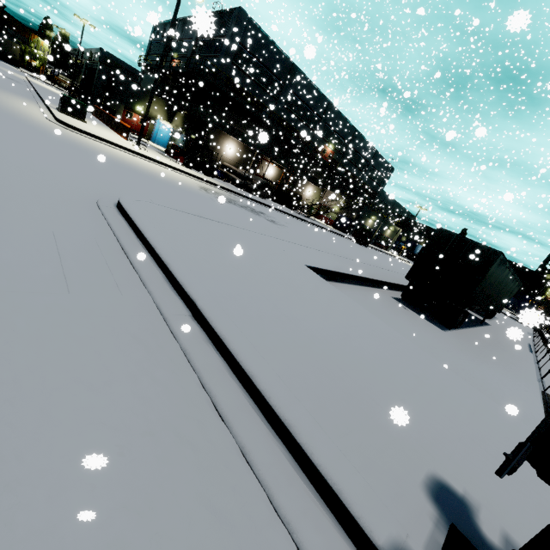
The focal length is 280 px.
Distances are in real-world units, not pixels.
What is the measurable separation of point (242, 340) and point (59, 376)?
1.84 meters

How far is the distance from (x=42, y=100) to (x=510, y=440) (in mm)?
30748

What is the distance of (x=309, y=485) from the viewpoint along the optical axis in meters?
2.39

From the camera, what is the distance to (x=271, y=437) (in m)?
2.66

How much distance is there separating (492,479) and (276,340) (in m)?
3.09

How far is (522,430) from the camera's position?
5.09m

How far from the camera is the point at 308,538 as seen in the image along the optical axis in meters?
2.01

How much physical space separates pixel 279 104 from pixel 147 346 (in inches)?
1465

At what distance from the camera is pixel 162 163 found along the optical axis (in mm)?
18312

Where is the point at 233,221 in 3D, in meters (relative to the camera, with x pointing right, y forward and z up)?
(-1.85, 12.20, 2.38)

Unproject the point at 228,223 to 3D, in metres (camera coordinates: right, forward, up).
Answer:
(-1.67, 9.80, 1.85)

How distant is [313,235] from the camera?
21.5 m

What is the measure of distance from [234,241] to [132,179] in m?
5.82

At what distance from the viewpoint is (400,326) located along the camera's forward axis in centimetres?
972

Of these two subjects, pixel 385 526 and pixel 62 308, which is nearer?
pixel 385 526

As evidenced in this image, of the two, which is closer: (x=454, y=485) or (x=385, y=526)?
(x=385, y=526)

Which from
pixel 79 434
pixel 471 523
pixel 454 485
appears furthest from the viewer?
pixel 454 485

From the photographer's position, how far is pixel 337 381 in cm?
373

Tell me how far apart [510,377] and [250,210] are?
49.3ft

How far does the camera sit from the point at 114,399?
2.38 meters

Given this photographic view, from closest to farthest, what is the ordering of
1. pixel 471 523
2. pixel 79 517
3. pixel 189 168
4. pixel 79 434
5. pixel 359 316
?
pixel 79 517, pixel 79 434, pixel 471 523, pixel 359 316, pixel 189 168

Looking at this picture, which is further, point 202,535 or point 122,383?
point 122,383

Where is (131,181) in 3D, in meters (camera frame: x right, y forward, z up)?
(-5.34, 10.26, 3.48)
